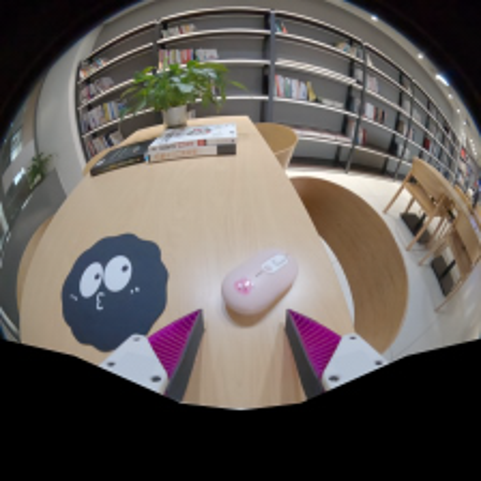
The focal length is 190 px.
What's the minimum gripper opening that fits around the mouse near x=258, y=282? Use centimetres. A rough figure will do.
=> For the mouse near x=258, y=282, the width is 5 centimetres.
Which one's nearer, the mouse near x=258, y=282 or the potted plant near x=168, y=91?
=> Measured from the camera, the closer of the mouse near x=258, y=282 and the potted plant near x=168, y=91 is the mouse.
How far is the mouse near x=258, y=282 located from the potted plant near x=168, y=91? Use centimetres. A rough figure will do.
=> Measured in 3D, the distance from the mouse near x=258, y=282 to the potted plant near x=168, y=91 is 66 centimetres.
